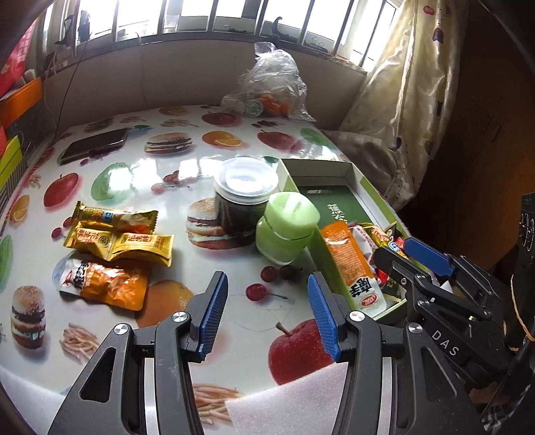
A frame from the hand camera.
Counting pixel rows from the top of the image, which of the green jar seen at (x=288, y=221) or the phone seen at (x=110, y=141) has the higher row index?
the green jar
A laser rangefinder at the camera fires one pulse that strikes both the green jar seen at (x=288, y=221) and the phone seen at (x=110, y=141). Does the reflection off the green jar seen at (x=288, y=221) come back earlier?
yes
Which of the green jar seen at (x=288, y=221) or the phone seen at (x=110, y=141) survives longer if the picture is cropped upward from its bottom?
the phone
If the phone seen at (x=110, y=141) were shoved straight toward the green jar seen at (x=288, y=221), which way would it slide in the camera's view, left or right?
right
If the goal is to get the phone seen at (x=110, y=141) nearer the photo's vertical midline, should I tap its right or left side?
left
